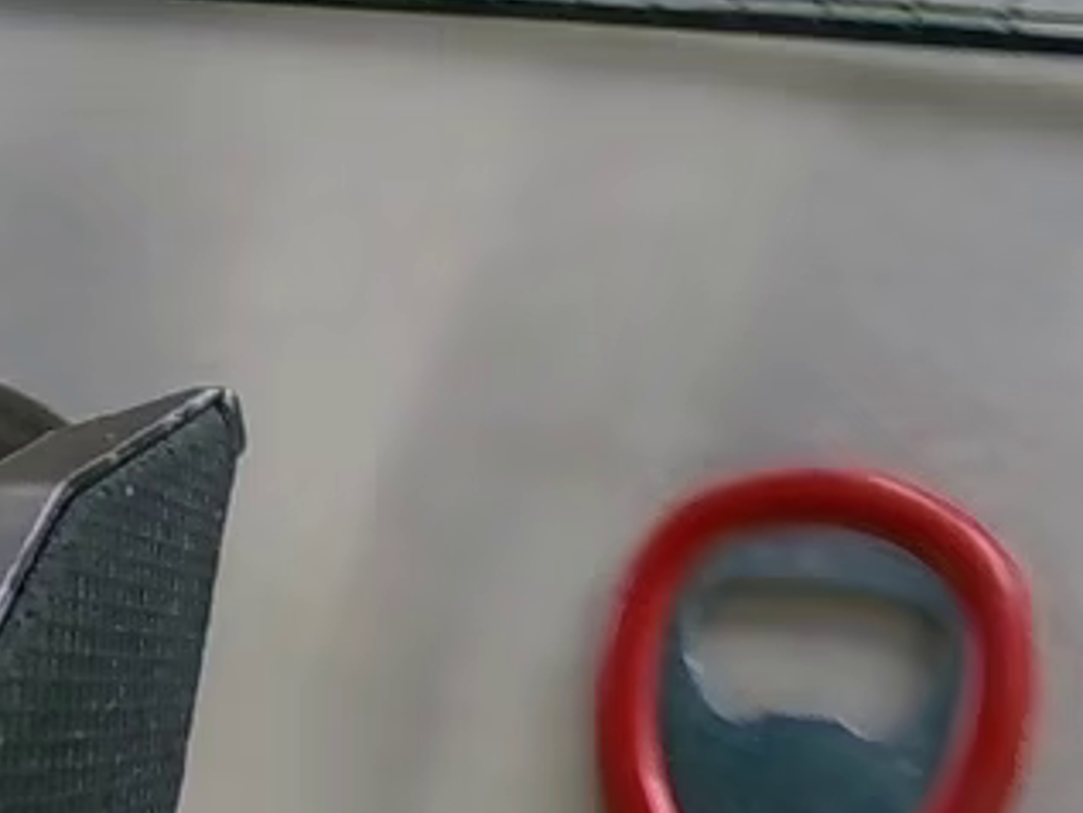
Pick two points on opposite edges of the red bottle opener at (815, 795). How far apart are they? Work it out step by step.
Physical size ≈ 4.3 cm
Edge pixels: (606, 795), (1009, 795)
Size in pixels = 1009 − 606 = 403 px
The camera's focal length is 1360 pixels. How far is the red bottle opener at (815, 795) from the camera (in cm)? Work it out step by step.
Distance = focal length × physical size ÷ size in pixels = 1360 × 4.3 ÷ 403 = 14.5 cm
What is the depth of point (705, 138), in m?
0.195
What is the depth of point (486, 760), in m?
0.158
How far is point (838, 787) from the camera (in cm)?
14.4
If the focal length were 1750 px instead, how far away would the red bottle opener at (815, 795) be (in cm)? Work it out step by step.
Distance = focal length × physical size ÷ size in pixels = 1750 × 4.3 ÷ 403 = 18.7 cm
